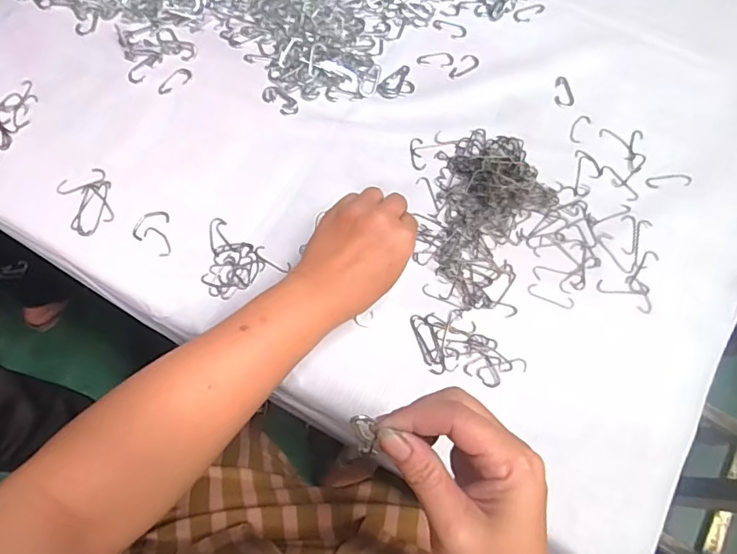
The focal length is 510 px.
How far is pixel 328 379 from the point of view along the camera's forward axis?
41.2 centimetres

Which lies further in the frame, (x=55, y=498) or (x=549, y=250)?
(x=549, y=250)

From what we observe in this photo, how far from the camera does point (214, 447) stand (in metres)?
0.32

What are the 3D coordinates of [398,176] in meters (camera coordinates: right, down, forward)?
(0.028, -0.094, 0.477)

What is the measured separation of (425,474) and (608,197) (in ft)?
1.12

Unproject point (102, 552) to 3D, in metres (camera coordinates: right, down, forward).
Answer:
(-0.146, 0.151, 0.277)

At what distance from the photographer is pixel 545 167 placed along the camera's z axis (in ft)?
1.60

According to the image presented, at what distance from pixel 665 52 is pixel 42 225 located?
63.2 centimetres

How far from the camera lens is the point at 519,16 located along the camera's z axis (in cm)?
54.9

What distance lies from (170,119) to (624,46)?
1.538 ft

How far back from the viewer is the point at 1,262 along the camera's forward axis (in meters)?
0.78

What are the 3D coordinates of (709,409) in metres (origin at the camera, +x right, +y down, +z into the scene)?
(0.741, 0.287, 1.159)

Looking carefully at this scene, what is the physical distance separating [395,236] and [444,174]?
0.14 m

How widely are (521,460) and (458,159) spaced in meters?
0.31

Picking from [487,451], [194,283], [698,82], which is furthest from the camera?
[698,82]

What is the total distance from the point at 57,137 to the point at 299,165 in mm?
233

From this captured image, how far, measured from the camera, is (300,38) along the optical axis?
0.51 m

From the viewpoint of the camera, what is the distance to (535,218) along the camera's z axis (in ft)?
1.54

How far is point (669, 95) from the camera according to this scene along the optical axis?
52.6 centimetres

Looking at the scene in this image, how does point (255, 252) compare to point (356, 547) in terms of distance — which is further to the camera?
point (255, 252)

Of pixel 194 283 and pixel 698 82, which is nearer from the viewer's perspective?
pixel 194 283

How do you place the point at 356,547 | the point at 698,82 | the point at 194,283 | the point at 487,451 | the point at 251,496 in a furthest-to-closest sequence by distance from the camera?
the point at 698,82
the point at 251,496
the point at 194,283
the point at 356,547
the point at 487,451

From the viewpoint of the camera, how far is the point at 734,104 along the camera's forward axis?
52.5 centimetres
